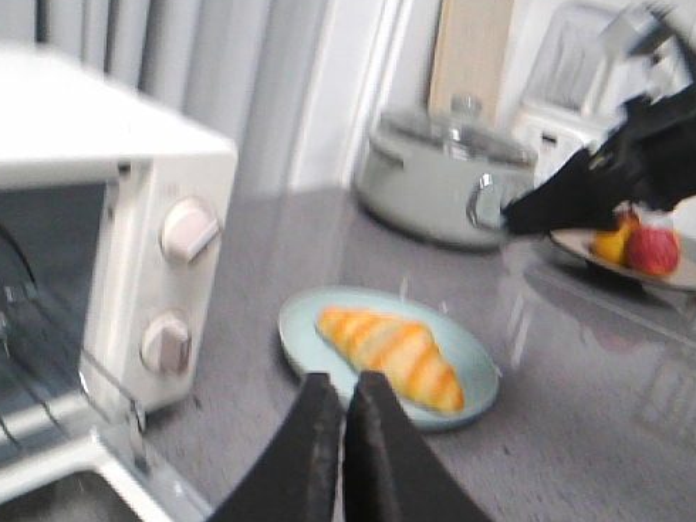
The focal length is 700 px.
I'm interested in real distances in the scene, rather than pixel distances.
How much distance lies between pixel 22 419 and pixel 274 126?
0.623 meters

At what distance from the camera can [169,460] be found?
0.461m

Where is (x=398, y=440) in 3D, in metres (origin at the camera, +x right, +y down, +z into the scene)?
(0.006, 0.023, 0.090)

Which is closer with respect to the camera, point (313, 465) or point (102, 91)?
point (313, 465)

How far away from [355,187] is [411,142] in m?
0.167

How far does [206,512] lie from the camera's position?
0.386m

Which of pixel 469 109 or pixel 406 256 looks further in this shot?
pixel 469 109

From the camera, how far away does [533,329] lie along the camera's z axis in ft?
2.502

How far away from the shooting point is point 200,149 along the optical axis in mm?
396

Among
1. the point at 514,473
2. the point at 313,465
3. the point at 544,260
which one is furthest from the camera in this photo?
the point at 544,260

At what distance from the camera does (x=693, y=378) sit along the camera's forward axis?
2.474 feet

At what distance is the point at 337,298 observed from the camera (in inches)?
26.21

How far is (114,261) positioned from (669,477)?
0.463 meters

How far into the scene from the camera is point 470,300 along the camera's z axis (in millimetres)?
793

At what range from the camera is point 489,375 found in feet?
2.100

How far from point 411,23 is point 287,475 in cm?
105.4

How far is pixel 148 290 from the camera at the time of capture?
0.407 metres

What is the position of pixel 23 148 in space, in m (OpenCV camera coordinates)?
(-0.149, -0.052, 0.322)

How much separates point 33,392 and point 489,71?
3.400 ft

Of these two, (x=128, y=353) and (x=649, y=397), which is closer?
(x=128, y=353)

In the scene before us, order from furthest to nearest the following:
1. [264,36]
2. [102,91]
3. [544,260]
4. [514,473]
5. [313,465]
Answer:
[544,260] → [264,36] → [514,473] → [102,91] → [313,465]

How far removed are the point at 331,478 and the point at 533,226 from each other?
1.279 feet

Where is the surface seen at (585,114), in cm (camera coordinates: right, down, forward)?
(44.3, -27.4, 129.7)
